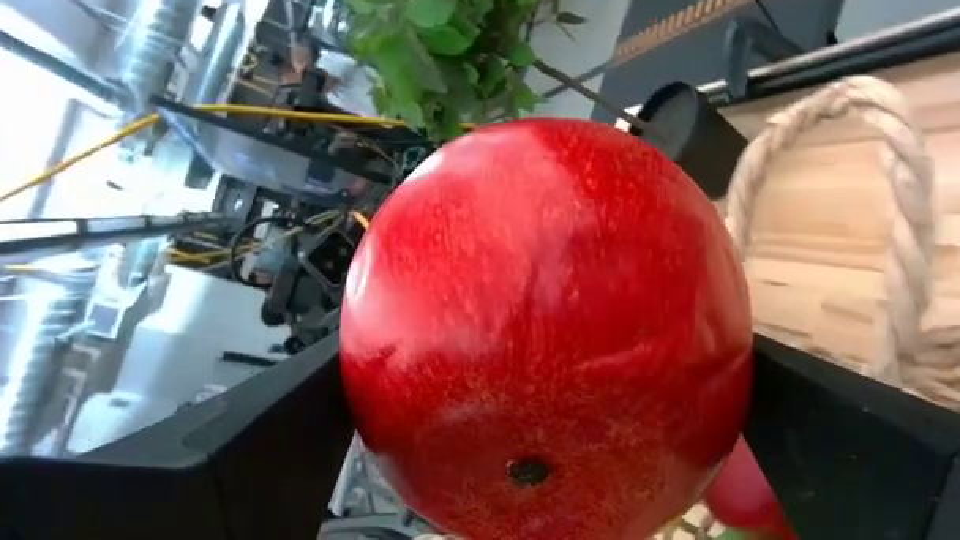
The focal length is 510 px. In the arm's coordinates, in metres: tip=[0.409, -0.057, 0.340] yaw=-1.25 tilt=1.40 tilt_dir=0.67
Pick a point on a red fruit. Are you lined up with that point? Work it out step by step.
Red fruit: at (545, 318)
Going straight down, the gripper lands: right of the picture
Error right in the picture ≈ 0.027 m, after correcting for the viewing angle (in raw pixels, the point is left of the landing spot)
Error up in the picture ≈ -0.020 m
Picture right, in the arm's axes = (cos(yaw), sin(yaw)) = (cos(-1.25), sin(-1.25)) = (0.315, -0.949)
Picture up, in the arm's axes = (-sin(yaw), cos(yaw)) = (0.949, 0.315)
Move = error right * picture right + error up * picture up = 0.027 * (0.315, -0.949) + (-0.020) * (0.949, 0.315) = (-0.010, -0.032) m
New position = tip + move = (0.409, -0.057) + (-0.010, -0.032) = (0.399, -0.089) m
Length of the move = sqrt((-0.010)^2 + (-0.032)^2) = 0.034 m
Lined up (within 0.02 m)? 0.034 >= 0.02, so no
